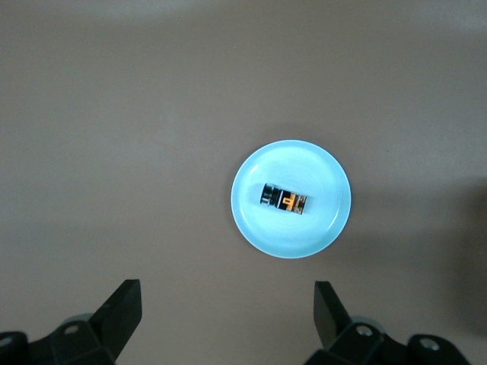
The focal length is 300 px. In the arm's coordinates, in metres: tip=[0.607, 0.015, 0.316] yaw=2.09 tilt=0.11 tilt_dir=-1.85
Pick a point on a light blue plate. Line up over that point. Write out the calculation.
Light blue plate: pixel (298, 166)
Going straight down, the gripper lands at: (254, 221)
Offset right in the image ≈ 0.071 m
Offset up in the image ≈ 0.088 m
Image right, in the arm's axes = (cos(yaw), sin(yaw)) = (cos(2.09), sin(2.09)) = (-0.496, 0.868)
Image up, in the arm's axes = (-sin(yaw), cos(yaw)) = (-0.868, -0.496)
Move = offset right × image right + offset up × image up = 0.071 × (-0.496, 0.868) + 0.088 × (-0.868, -0.496) = (-0.112, 0.018) m
New position = tip + move = (0.607, 0.015) + (-0.112, 0.018) = (0.495, 0.033) m
Distance to move = √((-0.112)² + 0.018²) = 0.113 m
Already lined up (within 0.02 m)? 0.113 ≥ 0.02, so no
